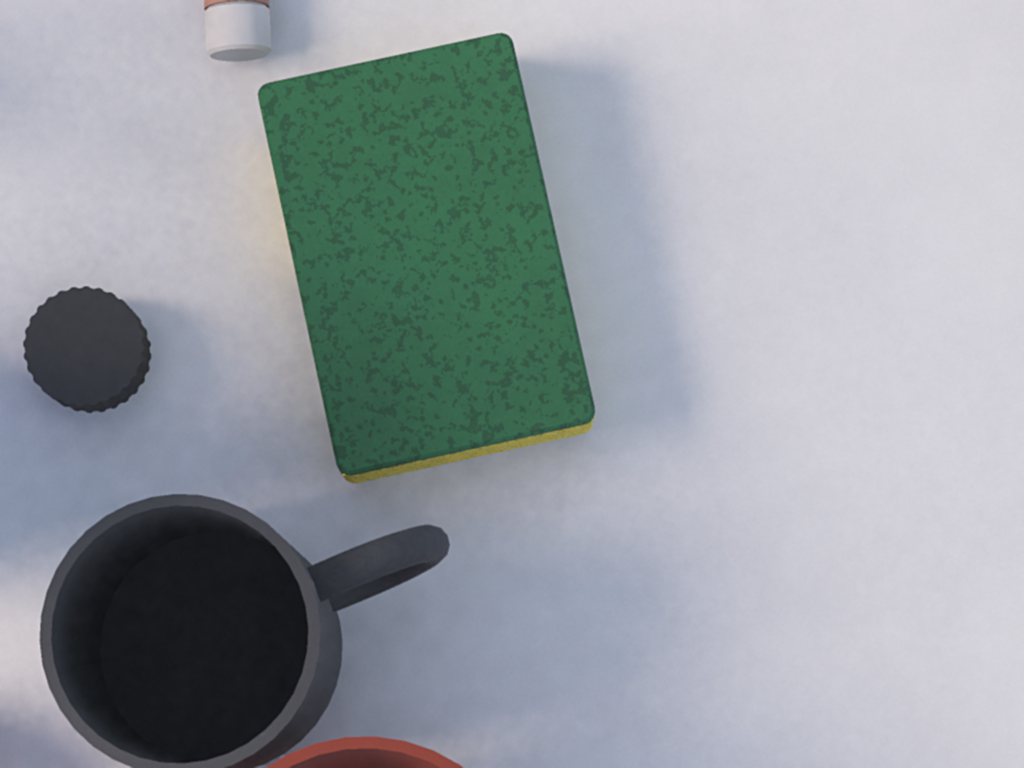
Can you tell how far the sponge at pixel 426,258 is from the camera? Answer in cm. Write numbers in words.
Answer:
eighty-nine centimetres
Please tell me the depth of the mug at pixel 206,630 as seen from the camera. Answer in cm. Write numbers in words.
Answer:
ninety-one centimetres
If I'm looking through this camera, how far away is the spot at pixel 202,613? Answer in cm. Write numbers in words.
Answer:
ninety-one centimetres
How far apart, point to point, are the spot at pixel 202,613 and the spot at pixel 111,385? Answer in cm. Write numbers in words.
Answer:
seven centimetres
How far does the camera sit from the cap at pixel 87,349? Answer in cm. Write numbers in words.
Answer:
ninety-one centimetres
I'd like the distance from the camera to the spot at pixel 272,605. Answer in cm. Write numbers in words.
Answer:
ninety-one centimetres
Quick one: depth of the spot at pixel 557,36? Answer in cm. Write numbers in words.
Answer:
ninety-three centimetres
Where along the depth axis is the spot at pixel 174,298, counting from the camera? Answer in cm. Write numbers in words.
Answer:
ninety-three centimetres
